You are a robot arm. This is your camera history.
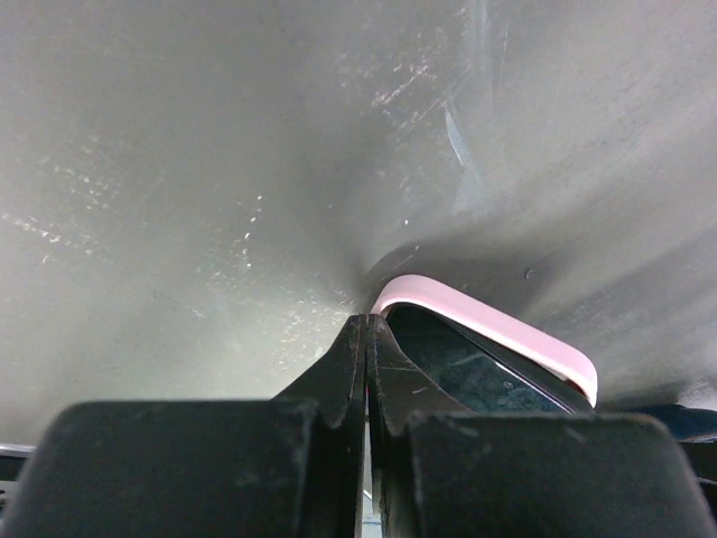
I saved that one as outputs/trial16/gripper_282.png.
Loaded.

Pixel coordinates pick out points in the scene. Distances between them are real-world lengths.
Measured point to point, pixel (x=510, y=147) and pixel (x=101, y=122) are 3.8 inches apart.
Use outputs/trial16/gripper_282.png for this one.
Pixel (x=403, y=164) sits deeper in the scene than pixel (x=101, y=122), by 0.8 inches.
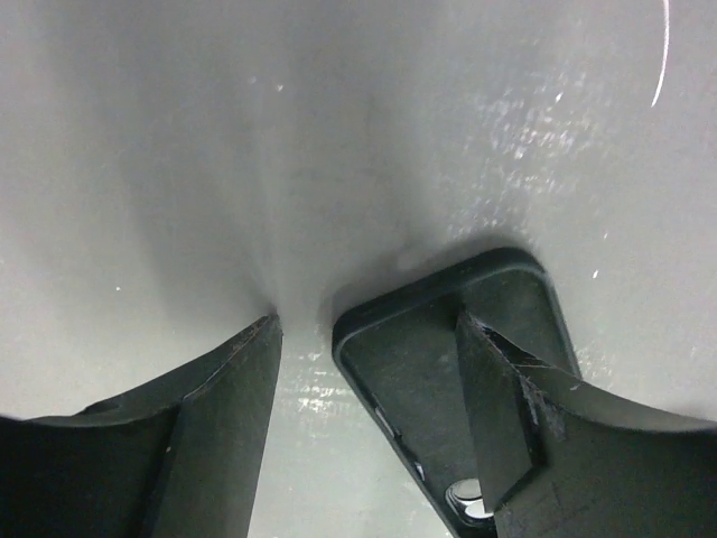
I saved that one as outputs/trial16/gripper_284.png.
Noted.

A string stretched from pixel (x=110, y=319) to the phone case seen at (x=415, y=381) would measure 4.3 inches.
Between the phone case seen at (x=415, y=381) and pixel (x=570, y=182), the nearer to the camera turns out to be pixel (x=570, y=182).
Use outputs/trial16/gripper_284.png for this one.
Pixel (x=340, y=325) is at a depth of 5.9 inches.
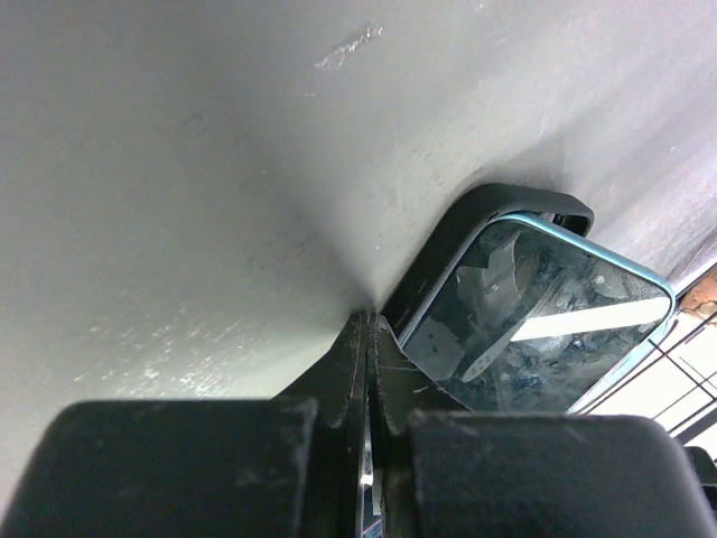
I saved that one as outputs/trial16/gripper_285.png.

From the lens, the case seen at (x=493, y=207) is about 5.0 inches away.
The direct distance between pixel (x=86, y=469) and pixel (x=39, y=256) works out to 2.2 inches.
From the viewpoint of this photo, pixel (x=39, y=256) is 2.9 inches away.
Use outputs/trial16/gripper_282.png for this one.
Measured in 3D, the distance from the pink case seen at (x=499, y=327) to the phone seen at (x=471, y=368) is 0.6 inches.
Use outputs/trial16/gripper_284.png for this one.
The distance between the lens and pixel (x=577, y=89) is 4.5 inches.
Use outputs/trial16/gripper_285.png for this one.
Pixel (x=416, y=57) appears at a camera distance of 3.4 inches.
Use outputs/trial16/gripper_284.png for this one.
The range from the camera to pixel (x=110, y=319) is 5.7 inches.
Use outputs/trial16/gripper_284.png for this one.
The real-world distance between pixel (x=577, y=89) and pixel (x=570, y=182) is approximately 1.0 inches.
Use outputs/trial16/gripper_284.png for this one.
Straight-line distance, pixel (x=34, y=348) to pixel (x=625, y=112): 8.0 inches.
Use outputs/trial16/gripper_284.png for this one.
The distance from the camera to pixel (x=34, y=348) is 5.9 inches.
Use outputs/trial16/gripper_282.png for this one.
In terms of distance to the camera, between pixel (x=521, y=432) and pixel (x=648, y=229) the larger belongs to pixel (x=648, y=229).
